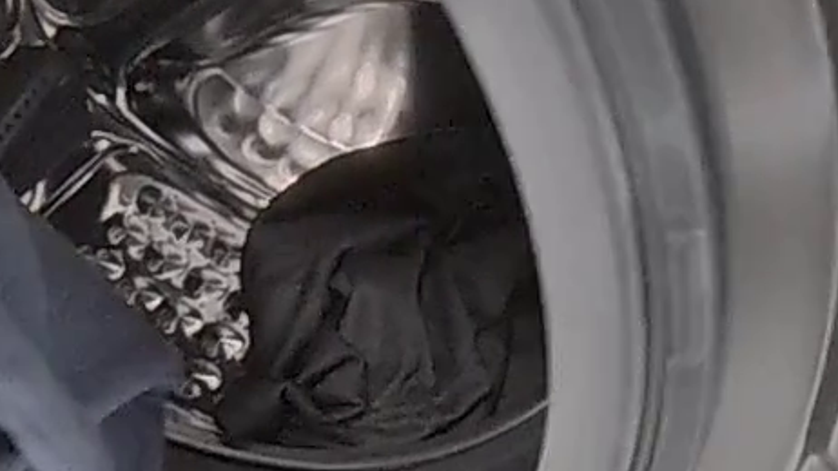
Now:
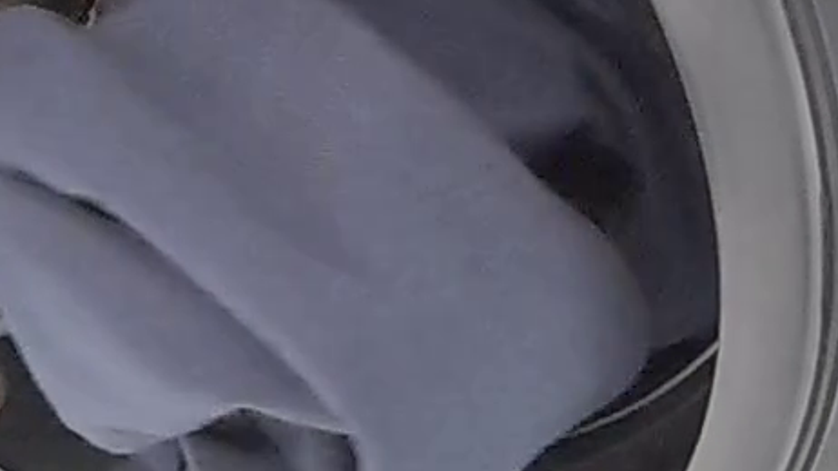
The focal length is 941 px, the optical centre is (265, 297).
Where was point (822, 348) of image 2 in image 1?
[649, 354]
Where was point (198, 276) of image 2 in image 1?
moved
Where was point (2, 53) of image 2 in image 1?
moved
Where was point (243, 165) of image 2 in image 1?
moved
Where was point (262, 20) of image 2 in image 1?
moved
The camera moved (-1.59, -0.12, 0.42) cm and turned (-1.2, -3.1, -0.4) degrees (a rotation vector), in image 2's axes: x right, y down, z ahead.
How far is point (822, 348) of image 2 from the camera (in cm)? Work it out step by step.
Match in image 1: (649, 354)
Lens distortion: too large to triangulate
Estimated depth ≈ 11.3 cm
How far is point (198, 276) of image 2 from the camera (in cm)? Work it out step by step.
Match in image 1: it moved, so can't triangulate
Estimated depth ≈ 14.0 cm
